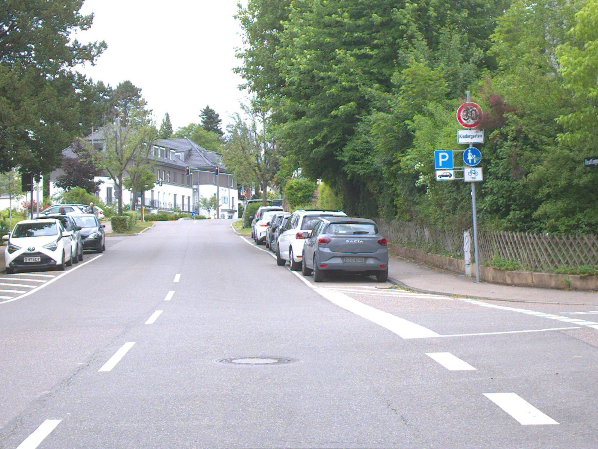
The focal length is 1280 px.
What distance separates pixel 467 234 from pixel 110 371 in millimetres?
20491

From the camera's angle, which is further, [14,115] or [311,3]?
[311,3]

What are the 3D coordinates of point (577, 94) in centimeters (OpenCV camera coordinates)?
(613, -283, 2817)

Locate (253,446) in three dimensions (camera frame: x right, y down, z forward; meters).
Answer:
(-0.29, 1.40, 8.15)

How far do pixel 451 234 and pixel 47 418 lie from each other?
83.1 ft

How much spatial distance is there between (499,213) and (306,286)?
4820 millimetres

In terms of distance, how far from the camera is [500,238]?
28.9 meters

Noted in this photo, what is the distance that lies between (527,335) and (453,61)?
2487 cm

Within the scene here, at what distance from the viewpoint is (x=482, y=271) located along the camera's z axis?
30537mm

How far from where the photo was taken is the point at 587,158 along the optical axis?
87.9 ft

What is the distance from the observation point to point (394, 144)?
3740cm

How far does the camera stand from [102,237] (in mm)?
47451

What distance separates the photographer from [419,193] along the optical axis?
37894 mm

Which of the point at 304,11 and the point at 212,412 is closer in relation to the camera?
the point at 212,412

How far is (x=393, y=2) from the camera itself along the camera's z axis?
4425cm

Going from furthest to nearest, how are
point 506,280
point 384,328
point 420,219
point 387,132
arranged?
point 420,219, point 387,132, point 506,280, point 384,328

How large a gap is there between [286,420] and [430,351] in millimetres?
4622

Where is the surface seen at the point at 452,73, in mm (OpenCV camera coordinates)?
(4417, -4307, 36927)

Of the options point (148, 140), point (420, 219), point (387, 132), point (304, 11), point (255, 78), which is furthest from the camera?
point (148, 140)

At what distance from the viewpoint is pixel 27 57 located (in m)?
43.4

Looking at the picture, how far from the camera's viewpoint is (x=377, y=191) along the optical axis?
4810 centimetres

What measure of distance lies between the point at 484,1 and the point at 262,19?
1131cm

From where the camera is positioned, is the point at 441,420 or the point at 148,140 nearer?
the point at 441,420
